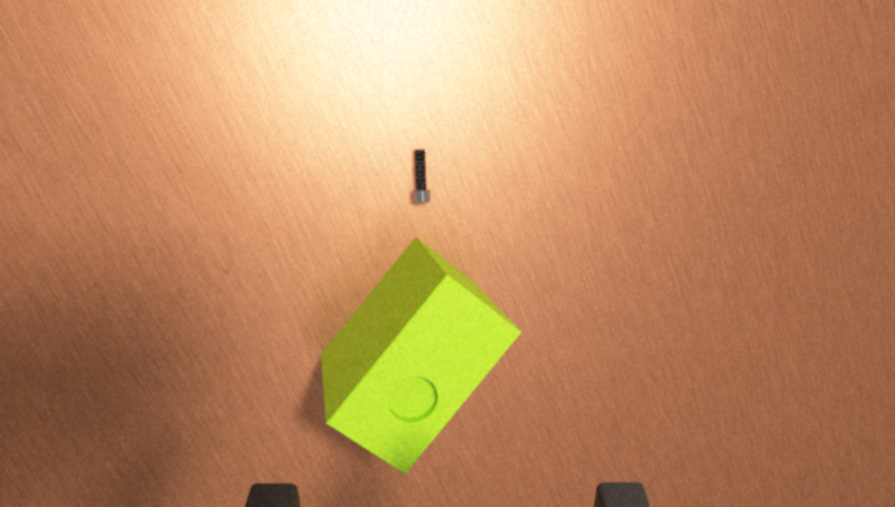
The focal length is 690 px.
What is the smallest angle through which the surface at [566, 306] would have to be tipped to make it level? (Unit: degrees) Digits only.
0

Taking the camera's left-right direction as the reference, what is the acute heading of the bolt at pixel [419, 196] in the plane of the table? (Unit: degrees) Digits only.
89

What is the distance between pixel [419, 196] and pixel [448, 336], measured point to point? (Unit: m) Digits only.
0.074

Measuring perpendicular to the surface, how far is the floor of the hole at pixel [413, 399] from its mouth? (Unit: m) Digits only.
0.004

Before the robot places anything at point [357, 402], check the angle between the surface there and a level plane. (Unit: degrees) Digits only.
0

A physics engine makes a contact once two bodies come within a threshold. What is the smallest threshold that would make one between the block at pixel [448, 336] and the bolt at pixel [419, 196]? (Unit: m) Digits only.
0.016

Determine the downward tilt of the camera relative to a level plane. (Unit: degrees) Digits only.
73

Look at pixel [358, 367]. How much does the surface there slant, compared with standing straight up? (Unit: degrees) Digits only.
0

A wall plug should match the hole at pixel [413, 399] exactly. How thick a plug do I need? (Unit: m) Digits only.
0.018

